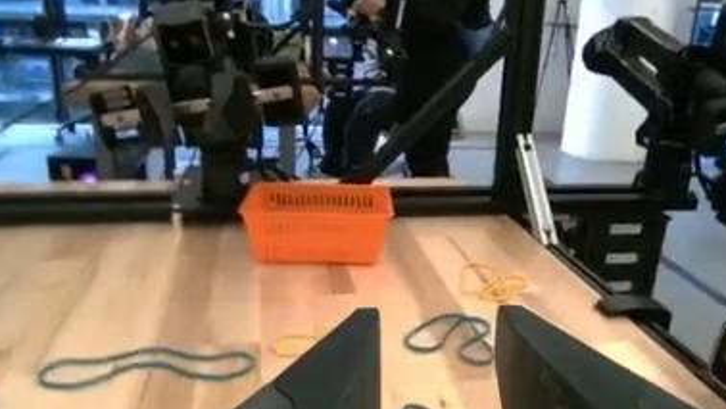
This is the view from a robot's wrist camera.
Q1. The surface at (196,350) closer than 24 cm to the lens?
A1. No.

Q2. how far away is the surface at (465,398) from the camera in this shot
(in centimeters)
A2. 42.1 cm from the camera.

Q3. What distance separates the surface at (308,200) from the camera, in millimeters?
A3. It's 716 mm away.

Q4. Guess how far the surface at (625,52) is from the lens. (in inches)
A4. About 34.8 in from the camera.

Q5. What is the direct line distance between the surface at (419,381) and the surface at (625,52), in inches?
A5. 25.8 in or so.

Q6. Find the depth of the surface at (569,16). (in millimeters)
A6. About 4198 mm.

